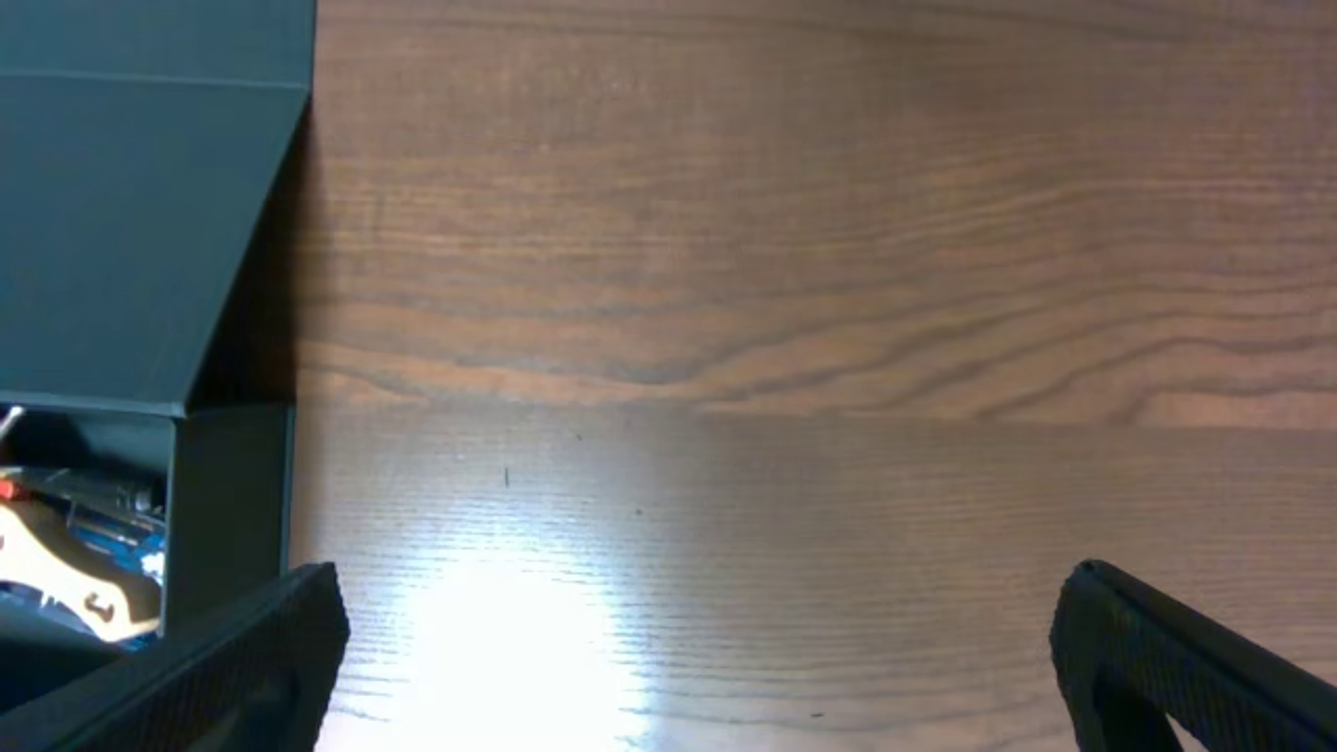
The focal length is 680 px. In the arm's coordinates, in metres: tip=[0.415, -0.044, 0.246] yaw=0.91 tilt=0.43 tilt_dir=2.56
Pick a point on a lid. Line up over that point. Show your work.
Lid: at (155, 86)
Spot straight below the gripper: (682, 441)
Error right in the image ≈ -0.282 m
Error up in the image ≈ 0.186 m
Image right, in the arm's axes = (cos(yaw), sin(yaw)) = (cos(0.91), sin(0.91)) = (0.614, 0.790)
Image up, in the arm's axes = (-sin(yaw), cos(yaw)) = (-0.790, 0.614)
Move = error right × image right + error up × image up = -0.282 × (0.614, 0.790) + 0.186 × (-0.790, 0.614) = (-0.320, -0.109) m
Target = tip + move = (0.415, -0.044) + (-0.320, -0.109) = (0.095, -0.153) m
Length of the move = √((-0.320)² + (-0.109)²) = 0.338 m
Lined up already (within 0.02 m)? 0.338 ≥ 0.02, so no
